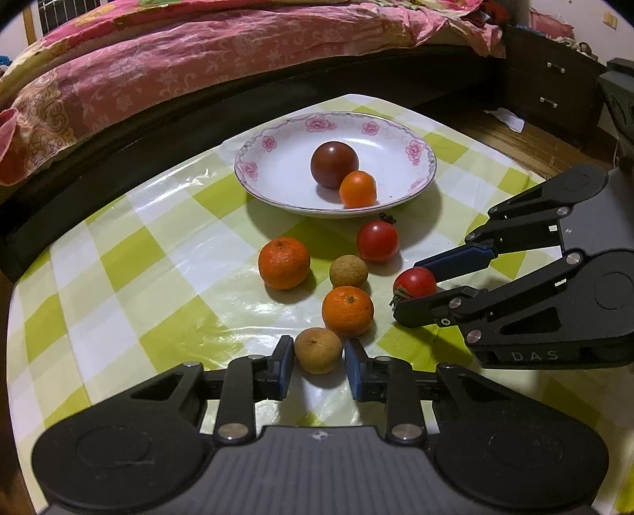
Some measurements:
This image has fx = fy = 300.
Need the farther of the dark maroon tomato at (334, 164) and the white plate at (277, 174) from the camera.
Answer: The white plate.
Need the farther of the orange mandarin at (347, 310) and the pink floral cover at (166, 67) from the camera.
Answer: The pink floral cover.
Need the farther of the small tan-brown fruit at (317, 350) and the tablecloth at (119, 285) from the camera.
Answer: The tablecloth.
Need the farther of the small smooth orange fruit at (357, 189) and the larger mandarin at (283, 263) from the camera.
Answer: The small smooth orange fruit.
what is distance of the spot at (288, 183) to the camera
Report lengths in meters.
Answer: ~0.259 m.
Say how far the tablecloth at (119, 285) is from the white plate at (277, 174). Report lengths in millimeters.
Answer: ~174 mm.
